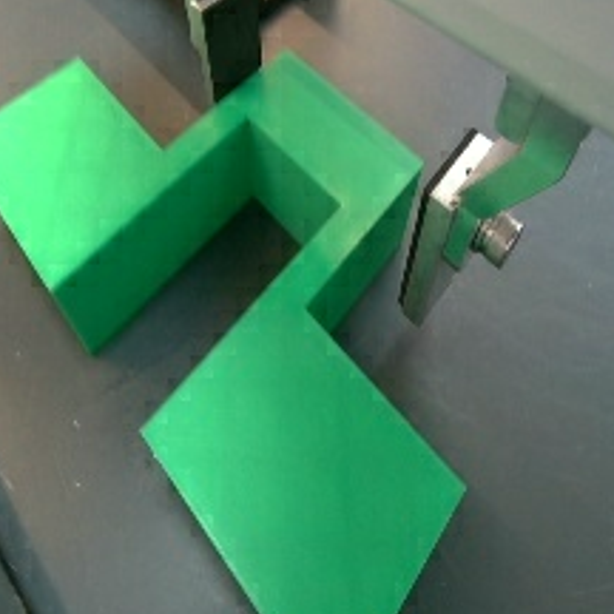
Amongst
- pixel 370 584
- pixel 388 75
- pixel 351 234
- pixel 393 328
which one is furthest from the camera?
pixel 388 75

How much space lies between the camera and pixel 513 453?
0.14 meters

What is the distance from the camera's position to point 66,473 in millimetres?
127

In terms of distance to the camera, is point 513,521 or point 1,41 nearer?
point 513,521

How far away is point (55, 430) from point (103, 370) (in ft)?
0.06

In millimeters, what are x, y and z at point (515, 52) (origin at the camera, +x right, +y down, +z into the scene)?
(29, -27, 62)

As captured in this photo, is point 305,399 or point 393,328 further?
point 393,328

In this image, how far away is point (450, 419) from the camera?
0.14 meters

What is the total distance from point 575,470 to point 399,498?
0.226 feet

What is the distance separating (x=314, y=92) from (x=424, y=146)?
2.28 inches

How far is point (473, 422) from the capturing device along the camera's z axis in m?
0.14

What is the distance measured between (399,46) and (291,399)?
15.8 cm

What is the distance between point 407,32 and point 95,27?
15.2 cm

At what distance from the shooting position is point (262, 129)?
0.14 m

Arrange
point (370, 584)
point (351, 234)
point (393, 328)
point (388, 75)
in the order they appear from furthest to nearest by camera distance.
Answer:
point (388, 75)
point (393, 328)
point (351, 234)
point (370, 584)

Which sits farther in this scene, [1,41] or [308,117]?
[1,41]

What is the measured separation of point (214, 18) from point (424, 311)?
0.11m

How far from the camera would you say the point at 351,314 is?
0.497ft

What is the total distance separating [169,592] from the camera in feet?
0.38

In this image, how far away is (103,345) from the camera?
143mm

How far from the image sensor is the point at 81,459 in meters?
0.13

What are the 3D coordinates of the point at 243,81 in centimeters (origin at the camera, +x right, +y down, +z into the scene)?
(-2.3, -6.1, 15.7)

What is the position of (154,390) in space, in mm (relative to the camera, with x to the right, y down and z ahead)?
(-48, 20, 138)
